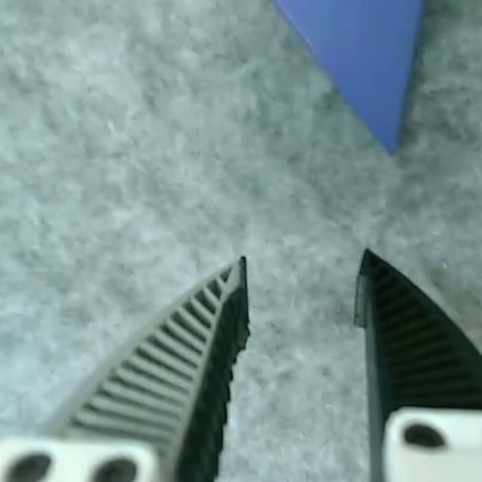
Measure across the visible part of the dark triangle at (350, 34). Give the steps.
Real size ≈ 2.8 cm
Endpoints: (292, 25), (417, 46)
Size in the image = √((417 − 292)² + (46 − 25)²) = 127 px
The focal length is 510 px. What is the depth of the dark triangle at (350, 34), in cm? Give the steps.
Depth = focal length × real size / size in the image = 510 × 2.8 / 127 = 11.2 cm
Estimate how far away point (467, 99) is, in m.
0.125
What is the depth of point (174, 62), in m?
0.122
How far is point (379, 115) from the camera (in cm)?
11.9
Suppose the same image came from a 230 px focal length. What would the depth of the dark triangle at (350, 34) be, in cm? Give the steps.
Depth = focal length × real size / size in the image = 230 × 2.8 / 127 = 5.1 cm
